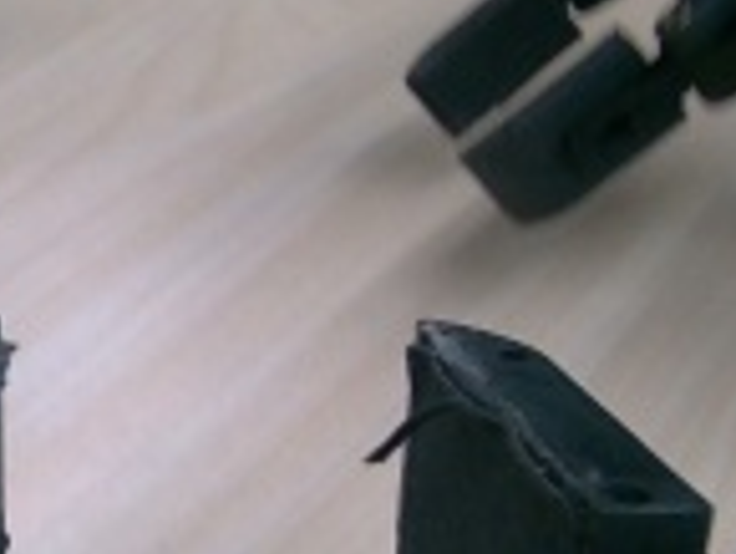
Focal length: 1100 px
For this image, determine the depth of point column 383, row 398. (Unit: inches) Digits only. 10.4
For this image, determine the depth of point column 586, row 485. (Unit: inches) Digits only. 3.1
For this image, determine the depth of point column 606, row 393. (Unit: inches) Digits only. 11.1
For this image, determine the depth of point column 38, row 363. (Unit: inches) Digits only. 9.7
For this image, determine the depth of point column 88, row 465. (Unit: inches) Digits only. 9.1
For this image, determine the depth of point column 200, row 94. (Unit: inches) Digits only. 13.1
